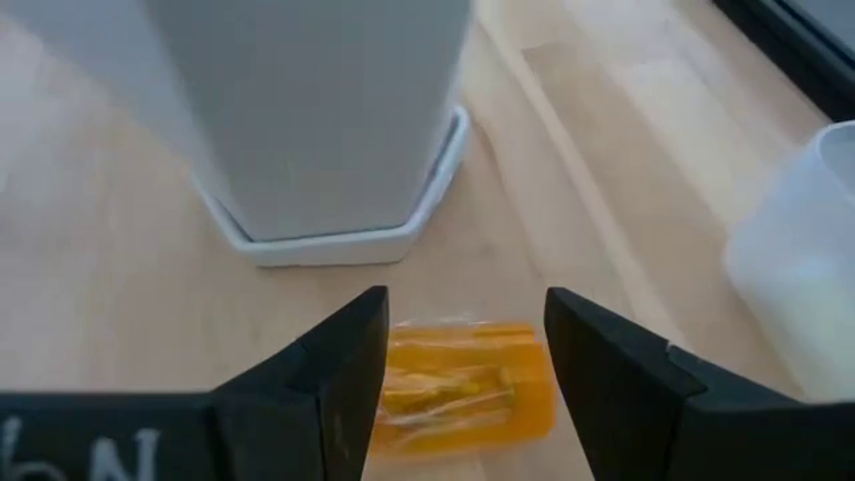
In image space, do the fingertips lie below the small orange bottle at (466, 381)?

No

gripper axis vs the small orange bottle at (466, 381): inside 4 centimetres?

Yes

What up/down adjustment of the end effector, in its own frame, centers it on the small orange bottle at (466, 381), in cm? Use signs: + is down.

2.9

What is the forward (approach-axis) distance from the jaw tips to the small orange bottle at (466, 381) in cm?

0.9

